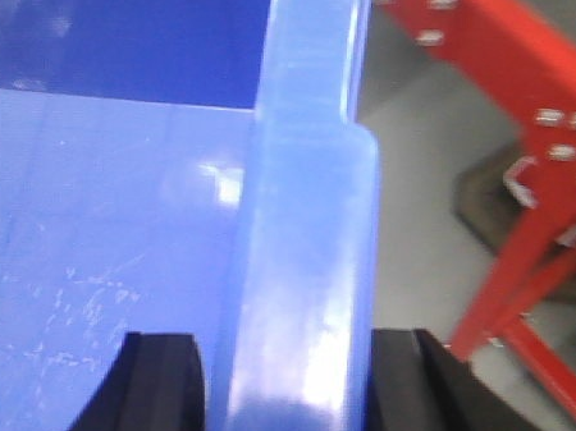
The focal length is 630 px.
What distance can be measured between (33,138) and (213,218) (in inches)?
3.75

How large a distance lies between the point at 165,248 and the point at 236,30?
0.101m

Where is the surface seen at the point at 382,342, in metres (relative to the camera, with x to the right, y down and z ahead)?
(0.015, 0.021, 0.103)

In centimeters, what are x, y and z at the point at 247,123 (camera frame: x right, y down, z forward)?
(-2.0, -4.5, 30.8)

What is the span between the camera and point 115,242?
27.9 centimetres

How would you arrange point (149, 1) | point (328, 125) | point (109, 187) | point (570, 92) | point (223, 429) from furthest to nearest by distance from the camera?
point (570, 92) → point (109, 187) → point (149, 1) → point (328, 125) → point (223, 429)

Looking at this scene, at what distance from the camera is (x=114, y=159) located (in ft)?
0.957

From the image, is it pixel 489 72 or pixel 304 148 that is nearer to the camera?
pixel 304 148

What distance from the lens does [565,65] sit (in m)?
0.584

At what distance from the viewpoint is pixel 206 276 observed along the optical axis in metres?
0.278

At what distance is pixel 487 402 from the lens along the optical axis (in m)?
0.088

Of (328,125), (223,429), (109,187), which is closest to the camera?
(223,429)

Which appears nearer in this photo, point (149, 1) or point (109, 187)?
point (149, 1)

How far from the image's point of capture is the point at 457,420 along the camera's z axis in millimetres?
85

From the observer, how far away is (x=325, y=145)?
10.6 centimetres

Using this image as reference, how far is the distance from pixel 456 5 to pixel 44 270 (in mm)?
501

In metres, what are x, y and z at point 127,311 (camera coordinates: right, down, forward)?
(-0.067, 0.040, 0.263)

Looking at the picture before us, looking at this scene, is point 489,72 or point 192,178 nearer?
point 192,178

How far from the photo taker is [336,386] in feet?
0.292

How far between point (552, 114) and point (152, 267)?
471mm

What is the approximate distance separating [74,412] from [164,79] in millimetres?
145

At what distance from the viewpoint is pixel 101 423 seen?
0.282 ft
